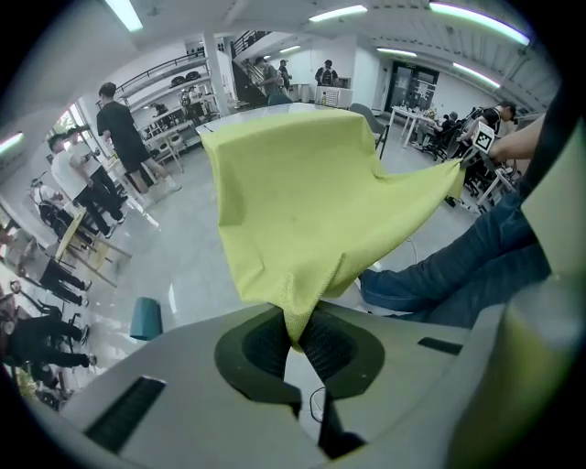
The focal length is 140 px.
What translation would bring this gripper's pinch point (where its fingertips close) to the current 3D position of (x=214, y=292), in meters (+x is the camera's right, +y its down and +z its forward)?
(-0.685, 0.465, 0.929)

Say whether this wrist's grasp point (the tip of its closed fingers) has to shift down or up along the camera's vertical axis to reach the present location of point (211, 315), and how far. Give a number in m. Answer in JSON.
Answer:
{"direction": "down", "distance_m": 0.623}

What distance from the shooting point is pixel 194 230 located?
1.422 m

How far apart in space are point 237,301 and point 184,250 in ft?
2.808

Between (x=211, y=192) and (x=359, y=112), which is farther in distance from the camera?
(x=211, y=192)

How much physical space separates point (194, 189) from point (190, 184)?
0.212 m

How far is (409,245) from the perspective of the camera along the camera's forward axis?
4.031 ft

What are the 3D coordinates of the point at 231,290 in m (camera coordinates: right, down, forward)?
(-0.524, 0.492, 1.053)

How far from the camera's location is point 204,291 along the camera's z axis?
1038 mm

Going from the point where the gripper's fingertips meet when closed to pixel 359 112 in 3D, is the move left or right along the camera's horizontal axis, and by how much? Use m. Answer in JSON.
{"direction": "right", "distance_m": 0.798}

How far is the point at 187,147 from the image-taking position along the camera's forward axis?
274.8 centimetres

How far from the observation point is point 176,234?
1387 millimetres

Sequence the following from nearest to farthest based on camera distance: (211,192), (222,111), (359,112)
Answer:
(359,112) < (211,192) < (222,111)

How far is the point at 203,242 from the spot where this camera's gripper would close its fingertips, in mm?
1557

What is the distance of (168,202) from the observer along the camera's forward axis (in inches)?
68.60

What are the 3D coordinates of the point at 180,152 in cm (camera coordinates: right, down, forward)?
(-305.2, -214.8, 282.8)

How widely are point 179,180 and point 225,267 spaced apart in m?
2.163

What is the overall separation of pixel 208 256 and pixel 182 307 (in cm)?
53.7

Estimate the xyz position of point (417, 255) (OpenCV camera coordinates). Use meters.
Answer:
(1.275, 0.240, 1.157)

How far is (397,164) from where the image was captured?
223.5cm

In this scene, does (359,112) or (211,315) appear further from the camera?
(359,112)

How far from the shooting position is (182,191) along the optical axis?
6.127 ft

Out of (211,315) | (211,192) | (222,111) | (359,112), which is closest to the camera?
(211,315)

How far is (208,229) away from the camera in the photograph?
1.423 metres

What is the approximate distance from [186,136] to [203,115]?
0.835m

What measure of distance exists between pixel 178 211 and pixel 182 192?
0.445 meters

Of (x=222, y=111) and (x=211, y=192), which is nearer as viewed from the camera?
(x=211, y=192)
